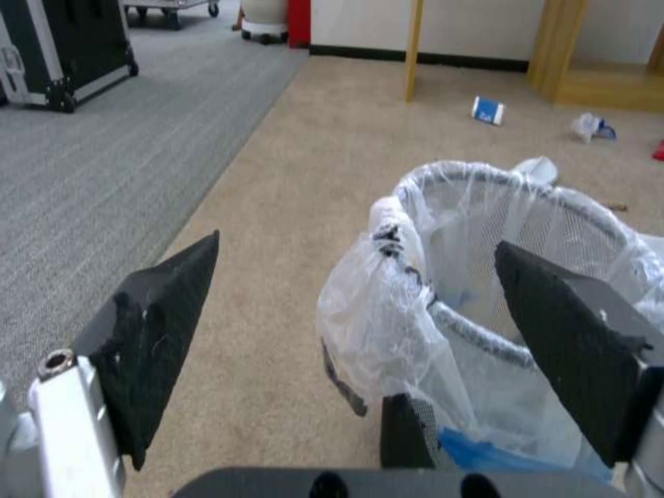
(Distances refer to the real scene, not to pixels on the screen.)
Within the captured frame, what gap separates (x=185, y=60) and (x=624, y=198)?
1.993 meters

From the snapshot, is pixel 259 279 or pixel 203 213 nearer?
pixel 259 279

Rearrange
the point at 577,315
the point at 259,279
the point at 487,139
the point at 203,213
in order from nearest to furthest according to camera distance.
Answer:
the point at 577,315 → the point at 259,279 → the point at 203,213 → the point at 487,139

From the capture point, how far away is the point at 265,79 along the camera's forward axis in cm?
165.0

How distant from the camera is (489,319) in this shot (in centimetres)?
43.3

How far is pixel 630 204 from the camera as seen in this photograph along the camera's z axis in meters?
0.911

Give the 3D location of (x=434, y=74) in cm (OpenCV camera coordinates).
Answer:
(52.8, -70.7, 178.3)

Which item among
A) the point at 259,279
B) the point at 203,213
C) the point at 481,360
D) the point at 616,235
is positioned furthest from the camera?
the point at 203,213

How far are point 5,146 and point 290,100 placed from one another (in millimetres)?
961

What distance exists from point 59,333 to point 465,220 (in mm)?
672

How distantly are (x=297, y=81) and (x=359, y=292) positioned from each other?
149.1cm

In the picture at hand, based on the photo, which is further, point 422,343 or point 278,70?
point 278,70

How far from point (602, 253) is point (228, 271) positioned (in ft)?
1.934

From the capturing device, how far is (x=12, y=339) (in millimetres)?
567

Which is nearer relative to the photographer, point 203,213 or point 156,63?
point 203,213

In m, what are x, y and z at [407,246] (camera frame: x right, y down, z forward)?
(0.062, -0.004, 0.288)

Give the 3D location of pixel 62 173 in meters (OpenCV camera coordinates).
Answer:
(-0.785, -0.171, 0.958)

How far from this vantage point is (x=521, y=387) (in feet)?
0.722

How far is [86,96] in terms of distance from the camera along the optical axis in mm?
1349

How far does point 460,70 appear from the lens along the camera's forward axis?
1846 mm

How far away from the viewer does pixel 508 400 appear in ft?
0.739

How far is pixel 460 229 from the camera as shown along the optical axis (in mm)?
394

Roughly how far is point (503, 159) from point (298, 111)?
757mm
